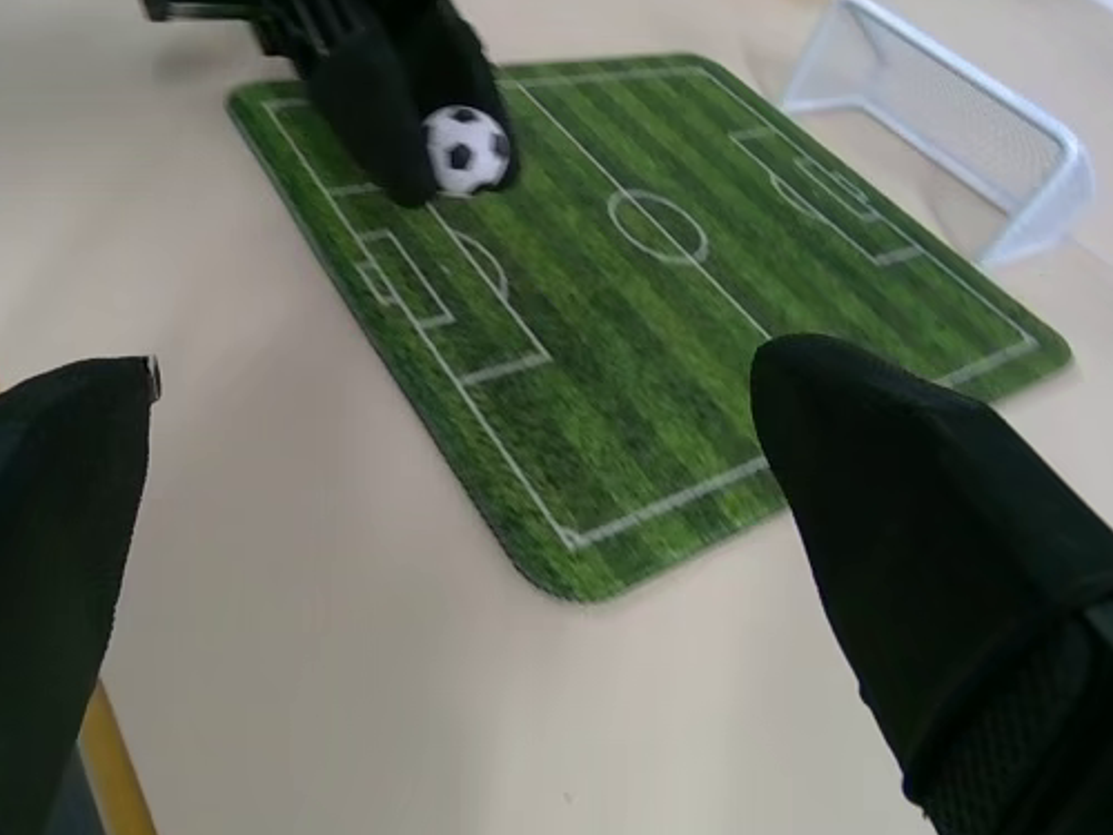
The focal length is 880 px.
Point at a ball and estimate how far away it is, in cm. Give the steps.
Location: (468, 145)
Opposite edges: (459, 106), (480, 190)
Apparent span = √((480 - 459)² + (190 - 106)²) = 87 px
True span ≈ 2.2 cm
Depth = focal length × true span / apparent span = 880 × 2.2 / 87 = 22.3 cm
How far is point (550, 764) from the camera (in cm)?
16.0
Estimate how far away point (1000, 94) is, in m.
0.30
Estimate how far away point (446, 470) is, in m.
0.20
